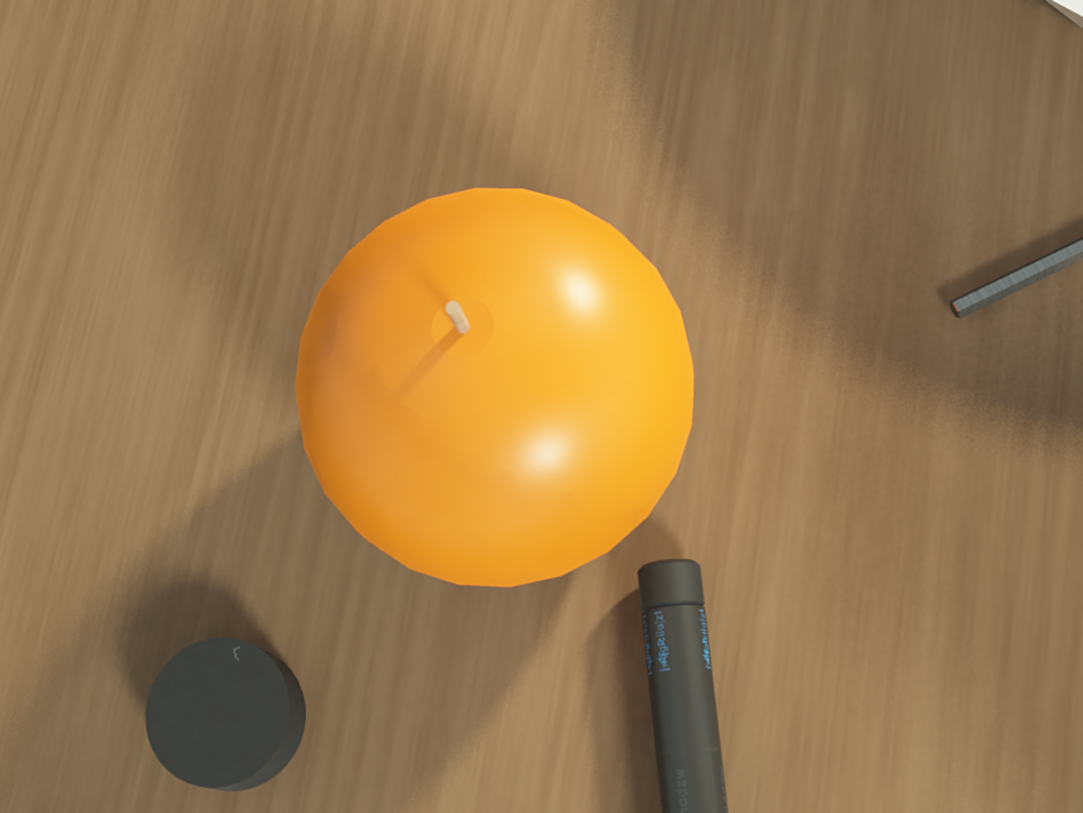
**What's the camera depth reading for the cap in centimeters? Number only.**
34.2

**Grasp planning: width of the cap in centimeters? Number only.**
3.4

